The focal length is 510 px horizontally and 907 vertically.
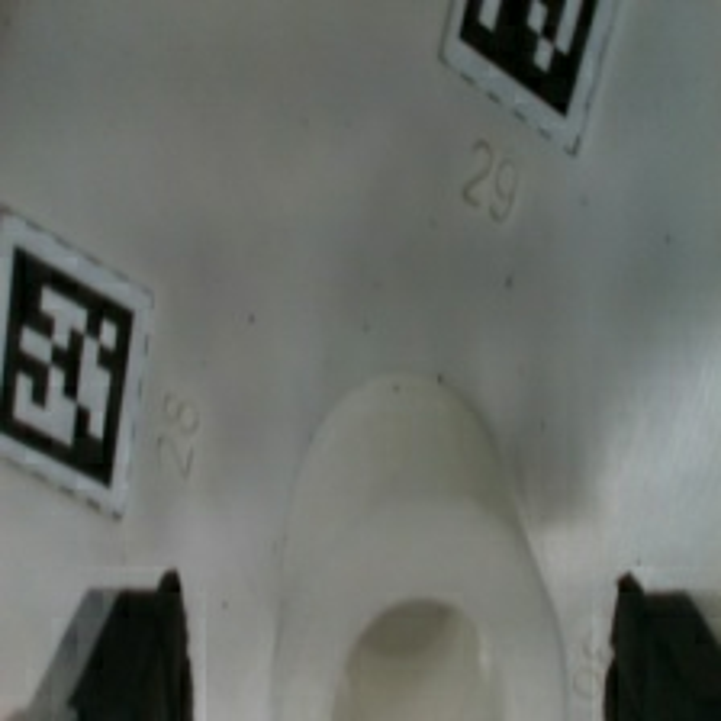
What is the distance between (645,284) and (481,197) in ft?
0.10

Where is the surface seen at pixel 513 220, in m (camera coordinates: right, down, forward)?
(0.025, -0.013, 0.088)

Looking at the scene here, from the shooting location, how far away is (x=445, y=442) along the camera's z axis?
0.08 m

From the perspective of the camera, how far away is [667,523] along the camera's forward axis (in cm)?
9.8

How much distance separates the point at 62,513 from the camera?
0.305 ft

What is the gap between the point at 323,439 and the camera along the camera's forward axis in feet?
0.29

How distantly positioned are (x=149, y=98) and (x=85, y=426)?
0.04m

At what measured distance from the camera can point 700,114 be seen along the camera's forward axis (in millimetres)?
86

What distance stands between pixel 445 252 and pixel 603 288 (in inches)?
1.12

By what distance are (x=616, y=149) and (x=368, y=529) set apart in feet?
0.18

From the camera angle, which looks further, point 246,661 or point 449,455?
point 246,661

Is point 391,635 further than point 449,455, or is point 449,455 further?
point 391,635

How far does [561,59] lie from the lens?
8.4 cm

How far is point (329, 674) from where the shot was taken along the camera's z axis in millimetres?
71

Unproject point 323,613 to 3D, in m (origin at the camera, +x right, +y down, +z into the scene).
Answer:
(-0.006, 0.020, 0.070)

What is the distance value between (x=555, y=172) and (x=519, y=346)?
0.02 metres

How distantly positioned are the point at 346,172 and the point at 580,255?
0.137 ft

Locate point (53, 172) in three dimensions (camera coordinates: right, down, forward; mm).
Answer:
(-51, -17, 83)

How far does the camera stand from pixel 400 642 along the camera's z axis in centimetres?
9.9

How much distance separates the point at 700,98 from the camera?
85mm

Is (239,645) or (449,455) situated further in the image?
(239,645)
